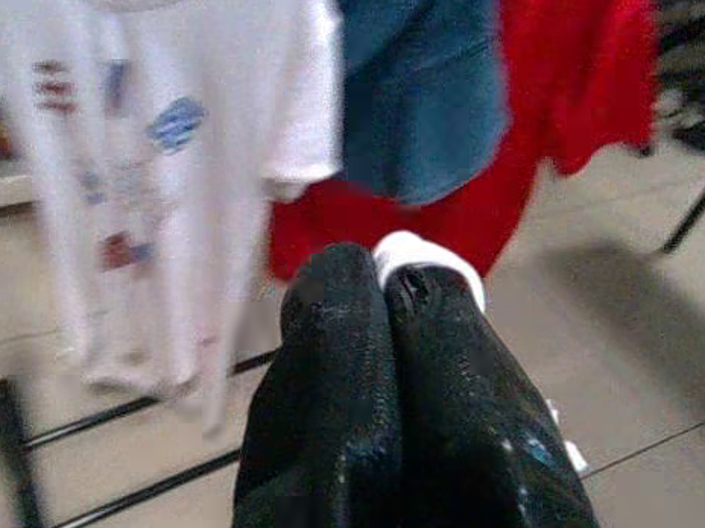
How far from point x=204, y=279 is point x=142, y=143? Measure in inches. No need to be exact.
7 in
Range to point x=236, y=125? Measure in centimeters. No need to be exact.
51 cm
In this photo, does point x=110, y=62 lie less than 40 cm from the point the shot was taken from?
No
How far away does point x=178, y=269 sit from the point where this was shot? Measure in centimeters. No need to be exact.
62 cm
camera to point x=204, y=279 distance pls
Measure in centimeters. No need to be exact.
63 cm
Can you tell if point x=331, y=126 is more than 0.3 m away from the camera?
Yes
